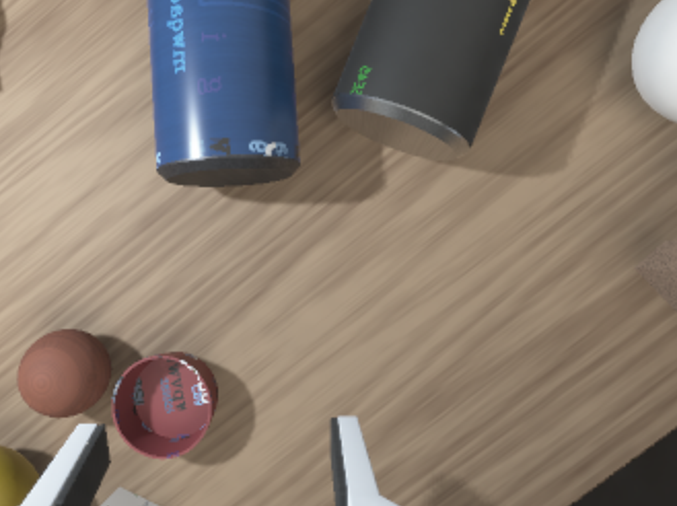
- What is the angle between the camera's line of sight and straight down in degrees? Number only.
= 2
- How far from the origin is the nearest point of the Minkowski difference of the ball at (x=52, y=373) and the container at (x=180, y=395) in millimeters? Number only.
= 6
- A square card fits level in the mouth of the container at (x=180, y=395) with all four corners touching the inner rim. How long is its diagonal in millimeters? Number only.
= 47
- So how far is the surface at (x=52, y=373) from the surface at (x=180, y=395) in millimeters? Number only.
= 64
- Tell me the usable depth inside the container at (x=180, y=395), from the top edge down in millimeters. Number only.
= 19
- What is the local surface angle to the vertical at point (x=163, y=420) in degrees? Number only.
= 89
